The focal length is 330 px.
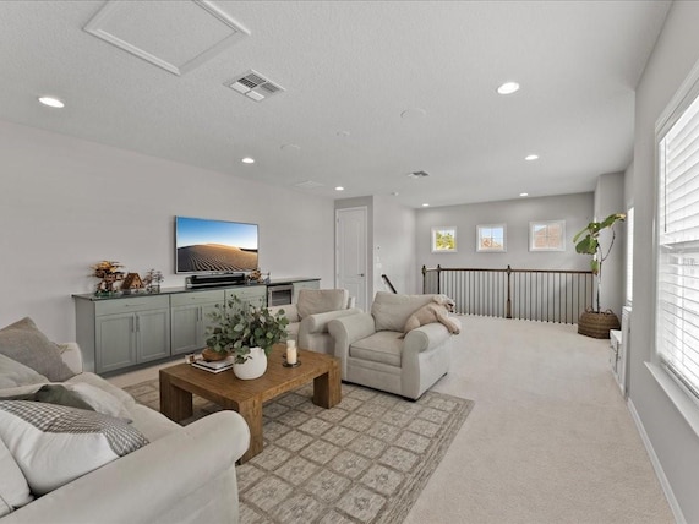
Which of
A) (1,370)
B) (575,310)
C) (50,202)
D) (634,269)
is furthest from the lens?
(575,310)

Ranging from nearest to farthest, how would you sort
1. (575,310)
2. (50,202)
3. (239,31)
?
1. (239,31)
2. (50,202)
3. (575,310)

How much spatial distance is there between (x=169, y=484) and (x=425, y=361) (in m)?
2.27

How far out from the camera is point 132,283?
394 centimetres

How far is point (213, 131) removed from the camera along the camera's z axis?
3405 millimetres

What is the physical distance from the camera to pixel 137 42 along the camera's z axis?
2000 mm

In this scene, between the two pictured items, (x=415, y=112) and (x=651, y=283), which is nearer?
(x=651, y=283)

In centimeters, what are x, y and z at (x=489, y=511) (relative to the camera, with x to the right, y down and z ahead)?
(70, 124, 166)

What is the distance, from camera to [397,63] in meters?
2.22

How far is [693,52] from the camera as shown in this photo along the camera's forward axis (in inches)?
58.9

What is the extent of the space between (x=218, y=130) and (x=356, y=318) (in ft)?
7.77

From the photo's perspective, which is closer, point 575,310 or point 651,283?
point 651,283

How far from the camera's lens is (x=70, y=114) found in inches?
119

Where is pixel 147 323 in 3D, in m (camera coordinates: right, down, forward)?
(-2.28, 0.70, 3.78)

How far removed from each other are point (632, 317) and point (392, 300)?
80.0 inches

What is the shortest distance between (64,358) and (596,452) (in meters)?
3.62

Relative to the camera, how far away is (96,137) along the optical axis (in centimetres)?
358

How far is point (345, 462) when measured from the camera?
2.04m

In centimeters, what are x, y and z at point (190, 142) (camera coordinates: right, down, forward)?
(-176, -133, 372)

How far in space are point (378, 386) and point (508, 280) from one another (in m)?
5.12

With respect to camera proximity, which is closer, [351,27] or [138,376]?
[351,27]

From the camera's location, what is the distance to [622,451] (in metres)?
2.14

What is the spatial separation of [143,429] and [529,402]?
2.88m
